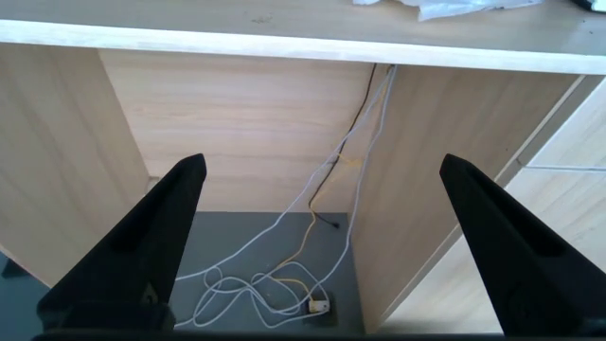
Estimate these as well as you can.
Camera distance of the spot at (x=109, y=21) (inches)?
9.9 in
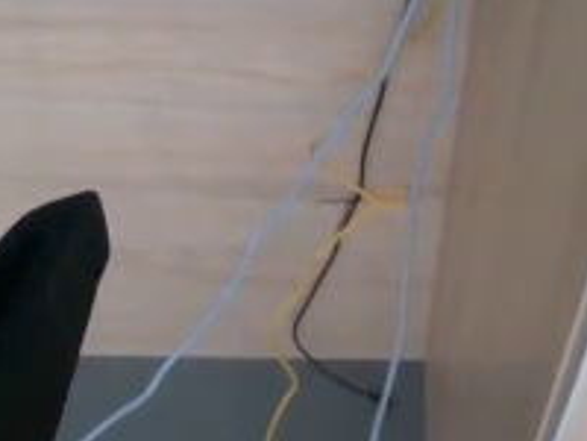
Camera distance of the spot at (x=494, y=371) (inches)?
26.2 in
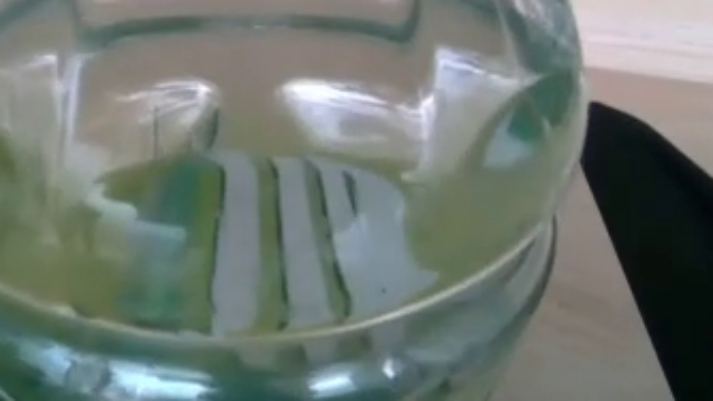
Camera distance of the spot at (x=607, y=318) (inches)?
11.3 in
